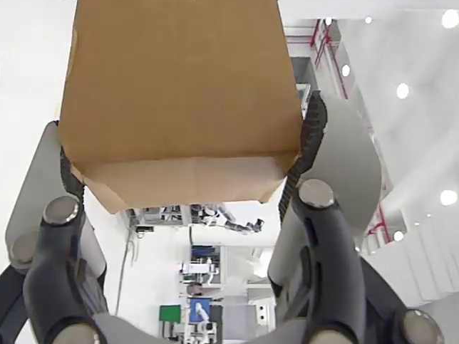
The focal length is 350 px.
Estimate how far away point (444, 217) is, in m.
4.35
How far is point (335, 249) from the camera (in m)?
0.07
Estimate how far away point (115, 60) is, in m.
0.12
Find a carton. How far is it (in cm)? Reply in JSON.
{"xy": [178, 79], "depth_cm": 11.3}
